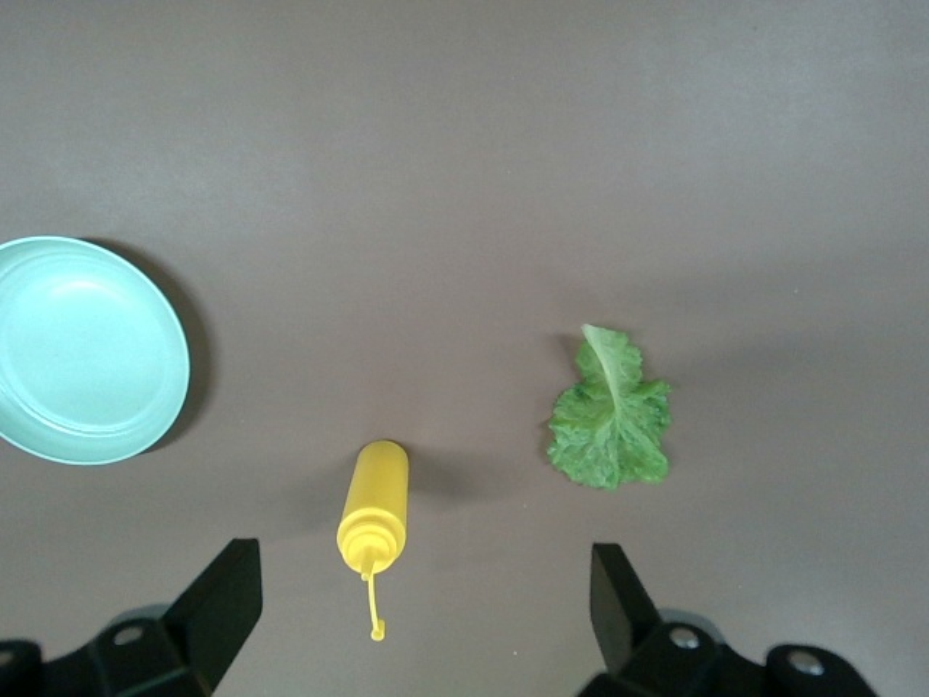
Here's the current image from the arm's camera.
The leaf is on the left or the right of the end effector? Right.
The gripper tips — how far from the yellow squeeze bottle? 23 cm.
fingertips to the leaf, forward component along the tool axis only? 33 cm.
